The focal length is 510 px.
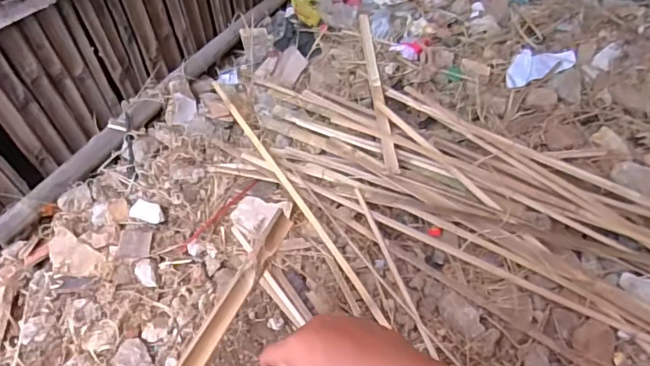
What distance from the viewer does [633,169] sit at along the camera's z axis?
987 millimetres

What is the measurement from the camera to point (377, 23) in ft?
4.296

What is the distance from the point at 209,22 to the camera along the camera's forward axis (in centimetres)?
125.0

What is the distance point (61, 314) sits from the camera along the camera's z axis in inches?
32.63

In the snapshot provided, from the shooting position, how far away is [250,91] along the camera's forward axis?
3.948 feet

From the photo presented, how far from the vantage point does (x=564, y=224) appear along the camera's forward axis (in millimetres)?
944

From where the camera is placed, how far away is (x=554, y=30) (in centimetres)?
133.3

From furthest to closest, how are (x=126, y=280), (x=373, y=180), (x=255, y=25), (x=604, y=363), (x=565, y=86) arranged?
(x=255, y=25), (x=565, y=86), (x=373, y=180), (x=126, y=280), (x=604, y=363)

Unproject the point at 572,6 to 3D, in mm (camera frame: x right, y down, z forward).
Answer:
(675, -482, 1407)

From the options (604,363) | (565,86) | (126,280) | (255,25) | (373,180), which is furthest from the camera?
(255,25)

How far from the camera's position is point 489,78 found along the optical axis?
1.203 metres

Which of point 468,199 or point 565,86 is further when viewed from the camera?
point 565,86

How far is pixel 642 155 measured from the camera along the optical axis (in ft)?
3.502

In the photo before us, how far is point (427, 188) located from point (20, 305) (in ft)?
2.429

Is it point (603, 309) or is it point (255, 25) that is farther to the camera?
point (255, 25)

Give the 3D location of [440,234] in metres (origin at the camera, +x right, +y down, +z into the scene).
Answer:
(0.213, 0.096, 0.948)

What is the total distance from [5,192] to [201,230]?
35.0cm

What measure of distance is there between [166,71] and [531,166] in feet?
2.667

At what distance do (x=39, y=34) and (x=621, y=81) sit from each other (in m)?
1.232

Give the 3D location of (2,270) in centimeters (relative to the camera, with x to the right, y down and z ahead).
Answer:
(-55.6, 15.1, 85.4)

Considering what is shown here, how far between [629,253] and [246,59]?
3.064 feet

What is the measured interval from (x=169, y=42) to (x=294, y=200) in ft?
1.608

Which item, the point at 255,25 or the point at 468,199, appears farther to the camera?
the point at 255,25
